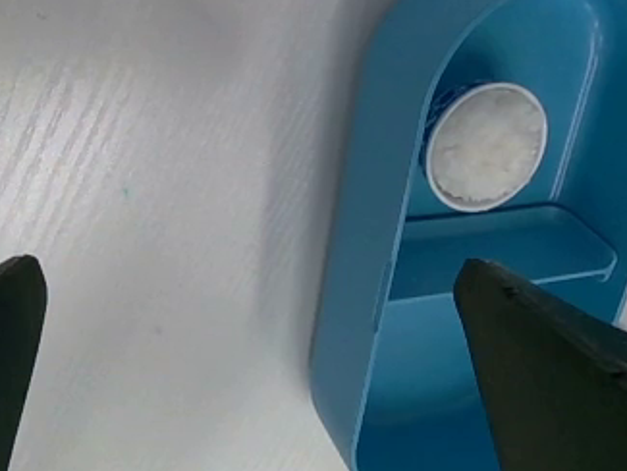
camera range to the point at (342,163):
24.6 cm.
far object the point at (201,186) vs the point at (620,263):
The point at (620,263).
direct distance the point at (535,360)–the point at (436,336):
18.7 cm.
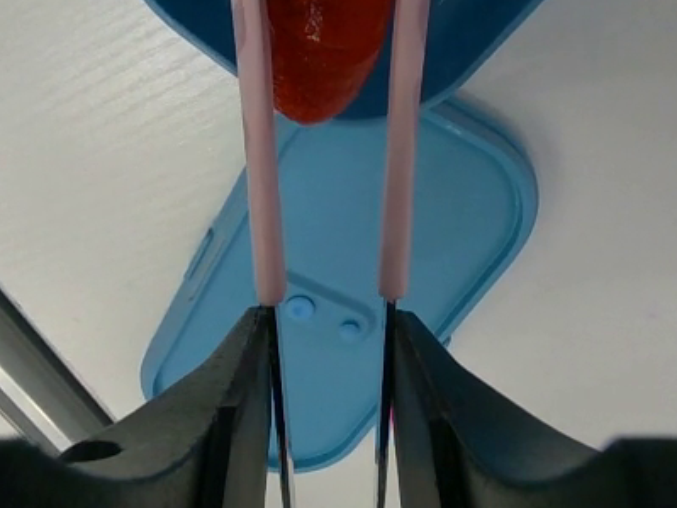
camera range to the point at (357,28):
13.6 cm.
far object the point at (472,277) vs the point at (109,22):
The point at (472,277).
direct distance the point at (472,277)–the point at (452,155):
5.1 cm.
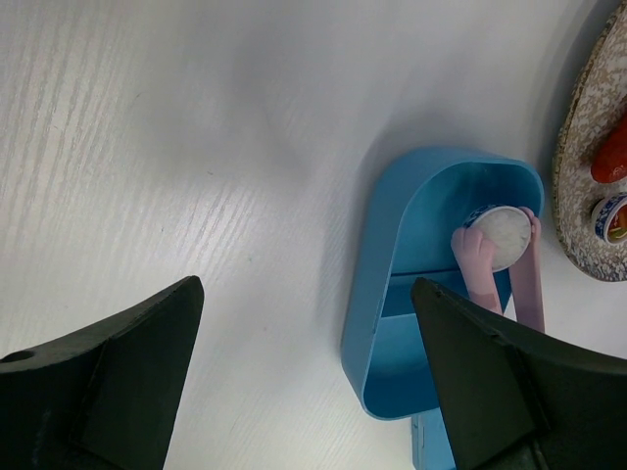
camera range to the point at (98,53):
15.9 cm.
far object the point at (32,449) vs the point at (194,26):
The point at (194,26).
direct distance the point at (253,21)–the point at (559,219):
24.2 cm.
